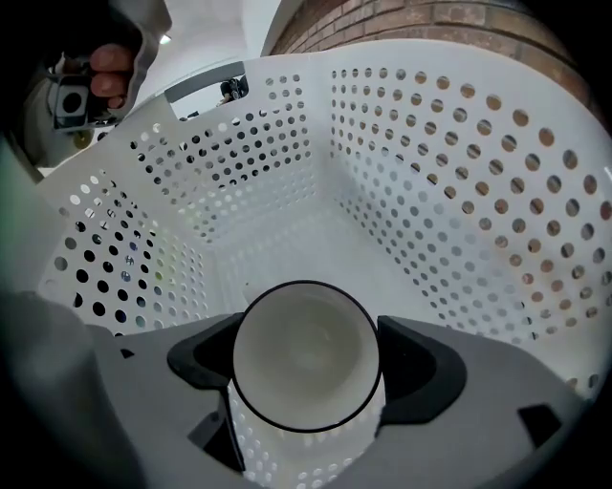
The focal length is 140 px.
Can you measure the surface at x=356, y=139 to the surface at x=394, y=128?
4.8 cm

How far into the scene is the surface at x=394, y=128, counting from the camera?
8.3 cm

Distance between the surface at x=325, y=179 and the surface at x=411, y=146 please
13.6 cm

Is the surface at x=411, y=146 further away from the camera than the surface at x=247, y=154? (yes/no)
no

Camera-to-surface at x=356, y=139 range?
12.5 cm

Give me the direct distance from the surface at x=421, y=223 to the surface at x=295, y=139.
16.0 cm

